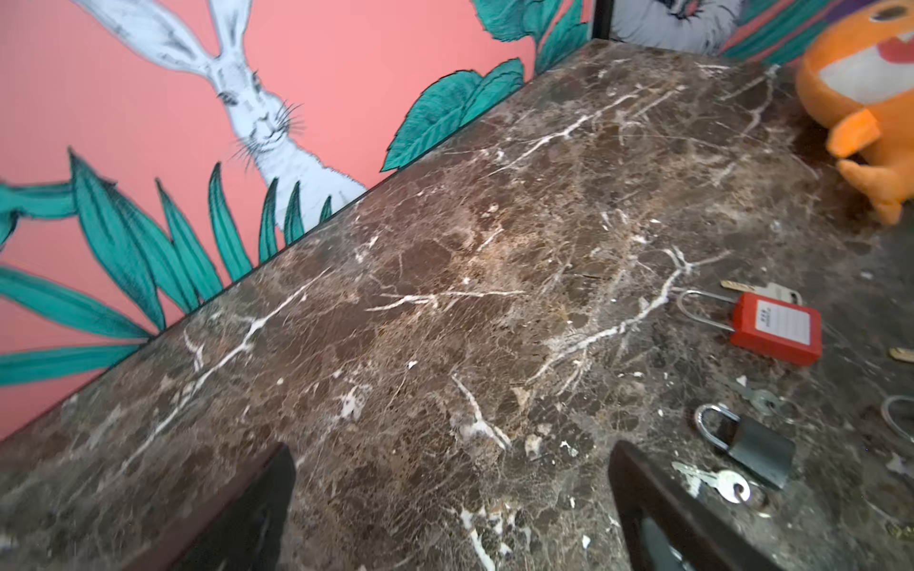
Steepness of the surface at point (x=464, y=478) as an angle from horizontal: 0 deg
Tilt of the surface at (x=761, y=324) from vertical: 88 deg
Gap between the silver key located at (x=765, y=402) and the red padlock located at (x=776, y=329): 1.0in
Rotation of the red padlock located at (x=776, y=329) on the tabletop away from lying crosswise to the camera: 26 deg
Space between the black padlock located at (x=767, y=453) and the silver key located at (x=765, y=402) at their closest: 0.7in
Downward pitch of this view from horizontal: 52 deg
